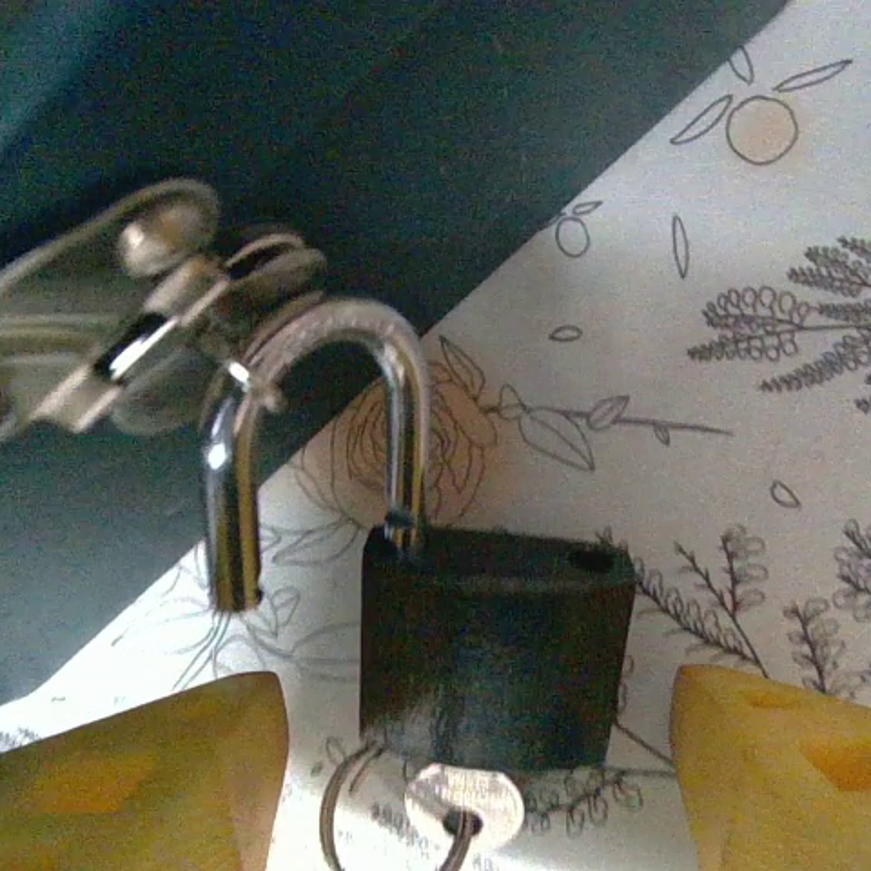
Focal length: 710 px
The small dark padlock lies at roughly 83 mm from the camera.
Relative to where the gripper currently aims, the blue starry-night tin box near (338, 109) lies 12 mm left and 71 mm up.
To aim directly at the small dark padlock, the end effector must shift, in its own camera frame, up.
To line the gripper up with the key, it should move 2 mm left and 16 mm down.
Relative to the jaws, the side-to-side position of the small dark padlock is 2 mm right.
